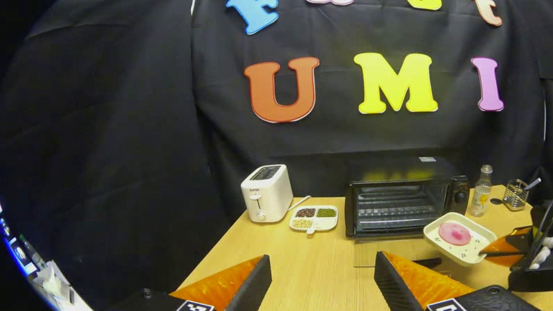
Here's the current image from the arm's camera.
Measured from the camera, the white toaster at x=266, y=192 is 64.6 cm away.
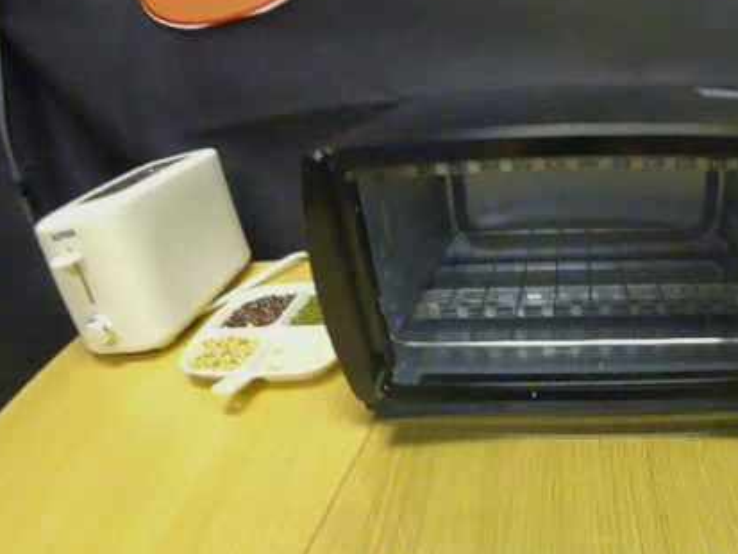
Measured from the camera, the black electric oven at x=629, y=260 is 39.0 cm away.
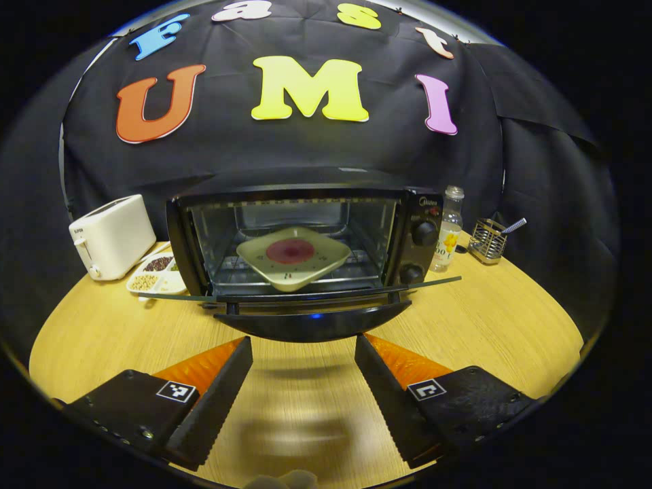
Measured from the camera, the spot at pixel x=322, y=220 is 44.4 cm away.
